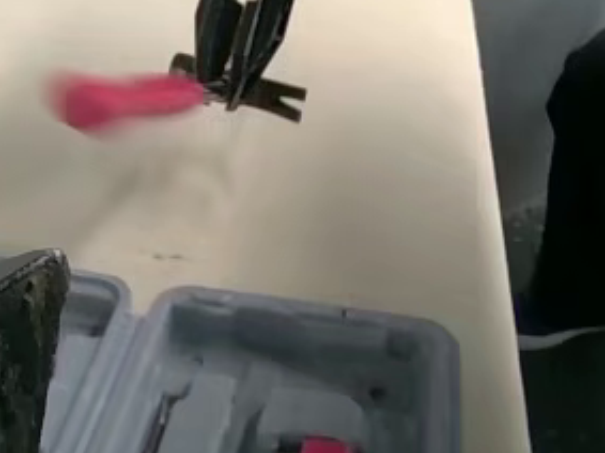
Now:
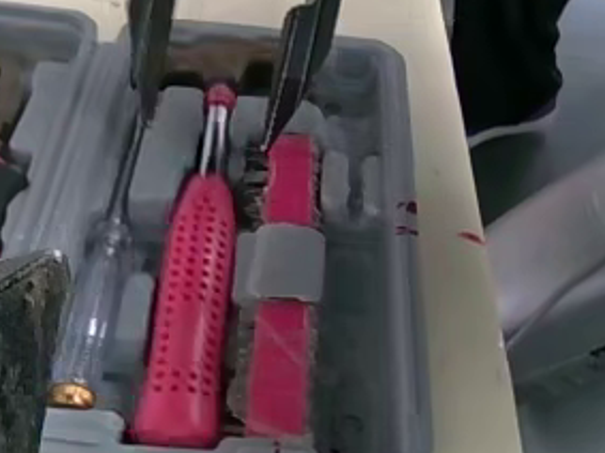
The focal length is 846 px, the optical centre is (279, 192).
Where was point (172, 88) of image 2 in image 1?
[201, 374]
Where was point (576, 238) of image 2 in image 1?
out of view
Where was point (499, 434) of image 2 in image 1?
out of view
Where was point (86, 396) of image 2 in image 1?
out of view
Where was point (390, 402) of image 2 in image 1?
out of view
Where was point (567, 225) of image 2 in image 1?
out of view
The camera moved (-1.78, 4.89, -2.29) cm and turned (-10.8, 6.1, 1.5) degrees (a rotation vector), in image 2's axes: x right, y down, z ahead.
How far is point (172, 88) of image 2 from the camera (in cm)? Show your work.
In image 1: (201, 374)
Lens distortion: small
Corrected for the turn = (201, 374) rotated by (10.8, -6.1, -1.5) degrees = (114, 216)
Disparity in y = 216 − 88 = 128 px
Pixels from centre = 216 − 192 = 24 px
Depth = (focal length × move down − pixels from centre × move ahead) ÷ disparity = (846 × 4.89 − 24 × (-2.29)) ÷ 128 = (4136.94 − (-54.96)) ÷ 128 = 4191.9 ÷ 128 = 32.7 cm
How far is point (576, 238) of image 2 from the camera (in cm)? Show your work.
In image 1: out of view, so can't triangulate
Estimated depth ≈ 45.2 cm
